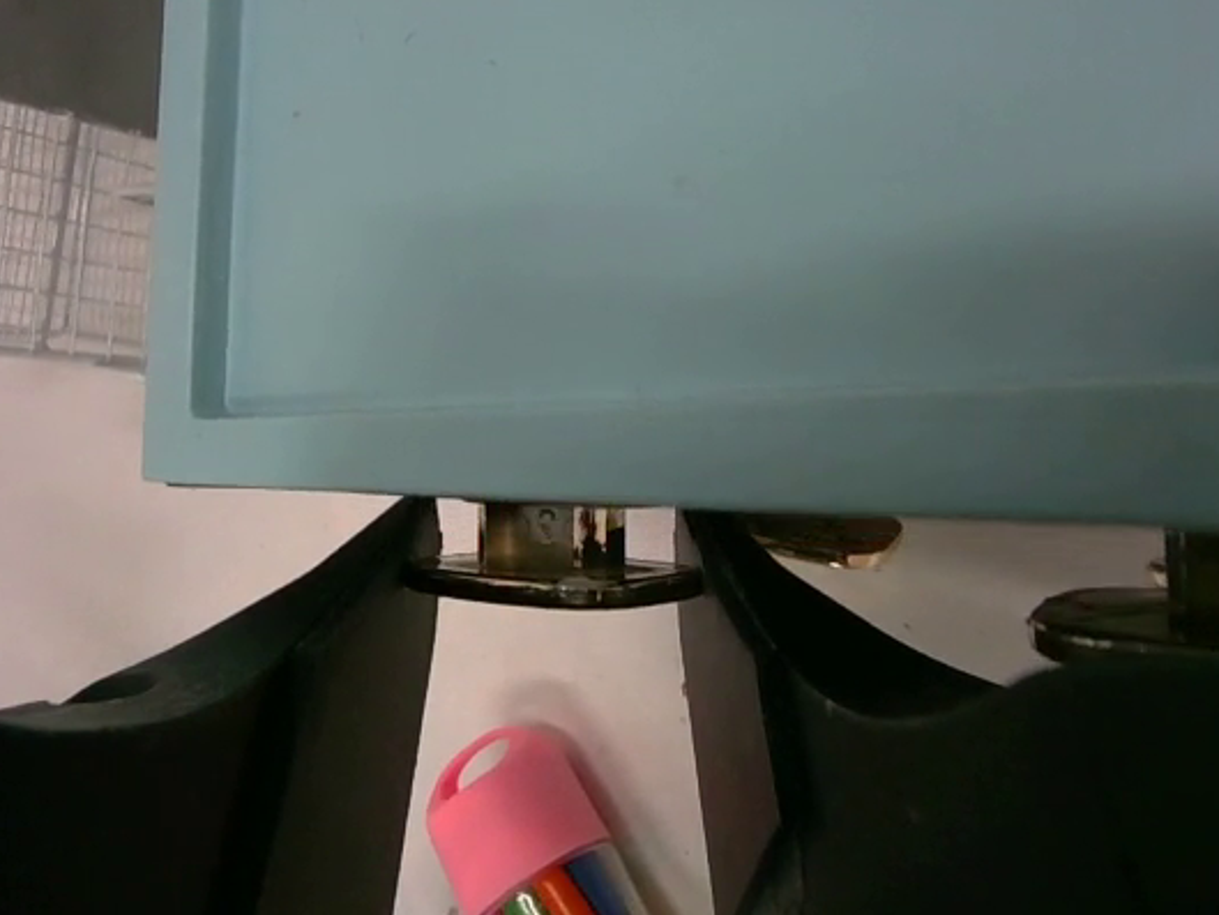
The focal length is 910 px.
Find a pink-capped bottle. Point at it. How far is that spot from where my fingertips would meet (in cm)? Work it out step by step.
Where the fingertips would meet: pixel (560, 509), depth ≈ 14.9 cm
Pink-capped bottle: pixel (533, 867), depth ≈ 22.1 cm
Forward = object depth - fingertip depth = 22.1 - 14.9 = 7.2 cm
Right of the fingertips ≈ -0.9 cm
Down from the fingertips ≈ 9.7 cm
Total distance = √(forward² + right² + down²) = √(7.2² + (-0.9)² + 9.7²) = 12.1 cm
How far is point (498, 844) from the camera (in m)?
0.225
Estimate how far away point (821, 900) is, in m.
0.066
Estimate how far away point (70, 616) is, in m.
0.492
